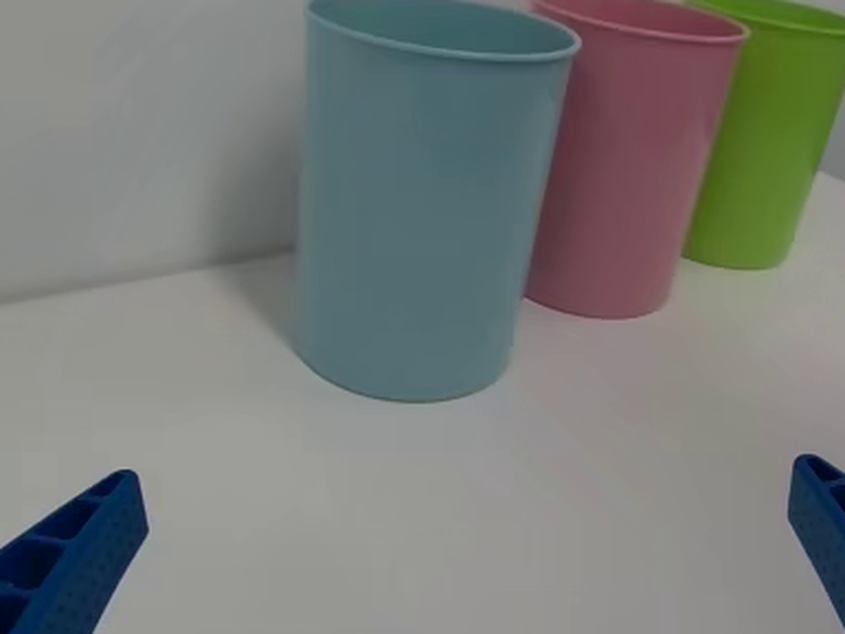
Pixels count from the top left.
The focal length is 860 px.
(1) For a two-finger grasp, how wide is the light blue bin at (424, 161)? Measure in inches.
Solution: 5.6 inches
(2) What's the camera's distance to the pink bin at (644, 102)? Measure in inches.
Solution: 23.4 inches
(3) Compute the real length of the light blue bin at (424, 161). Measure in inches.
Solution: 10.4 inches
